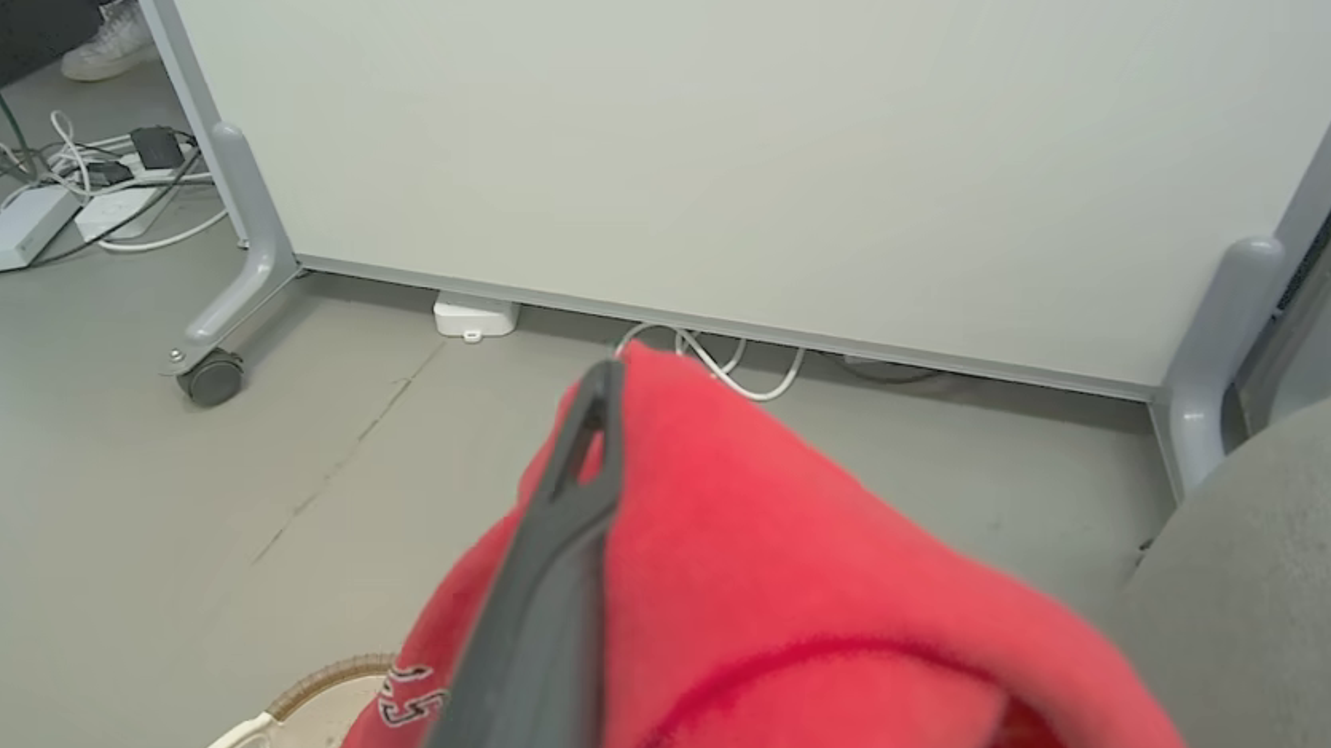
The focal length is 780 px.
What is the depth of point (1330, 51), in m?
0.480
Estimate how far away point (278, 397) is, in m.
0.842
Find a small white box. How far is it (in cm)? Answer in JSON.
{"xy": [475, 316], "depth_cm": 89.0}
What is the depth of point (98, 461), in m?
0.785
